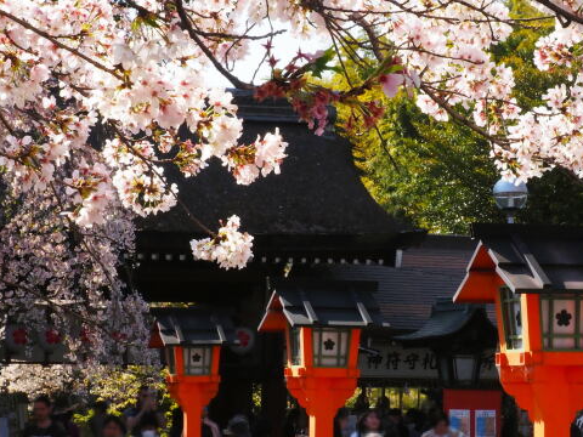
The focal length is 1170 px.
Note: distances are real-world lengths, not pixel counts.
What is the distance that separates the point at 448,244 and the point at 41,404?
1454 centimetres

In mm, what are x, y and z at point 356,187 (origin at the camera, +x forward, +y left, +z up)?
(19769, -1101, 525)

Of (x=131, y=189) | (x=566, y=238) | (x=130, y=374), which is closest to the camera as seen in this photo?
(x=131, y=189)

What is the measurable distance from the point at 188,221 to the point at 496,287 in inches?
394

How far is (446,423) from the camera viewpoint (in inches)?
386

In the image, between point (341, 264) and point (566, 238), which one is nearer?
point (566, 238)

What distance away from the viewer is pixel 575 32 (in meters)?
6.40

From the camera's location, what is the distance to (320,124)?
476cm

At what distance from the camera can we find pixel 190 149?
6.07 m

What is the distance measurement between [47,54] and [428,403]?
12726 millimetres

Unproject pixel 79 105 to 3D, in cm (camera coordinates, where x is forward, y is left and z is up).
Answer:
(1153, 209, 112)

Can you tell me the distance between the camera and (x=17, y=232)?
12741 mm

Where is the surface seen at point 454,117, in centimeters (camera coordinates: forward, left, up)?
(533, -75, 46)

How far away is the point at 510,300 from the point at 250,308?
11.3 metres

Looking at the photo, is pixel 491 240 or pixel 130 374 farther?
pixel 130 374

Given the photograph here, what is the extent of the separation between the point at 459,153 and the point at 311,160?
6101 mm

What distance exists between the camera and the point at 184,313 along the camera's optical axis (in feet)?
48.2

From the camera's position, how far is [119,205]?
1370 centimetres

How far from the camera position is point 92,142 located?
56.4 feet

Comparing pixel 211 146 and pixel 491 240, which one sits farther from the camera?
pixel 491 240

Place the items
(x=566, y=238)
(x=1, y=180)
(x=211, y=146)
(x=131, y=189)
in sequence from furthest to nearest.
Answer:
1. (x=1, y=180)
2. (x=566, y=238)
3. (x=131, y=189)
4. (x=211, y=146)

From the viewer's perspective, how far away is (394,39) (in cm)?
654

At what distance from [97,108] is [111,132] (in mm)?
1583
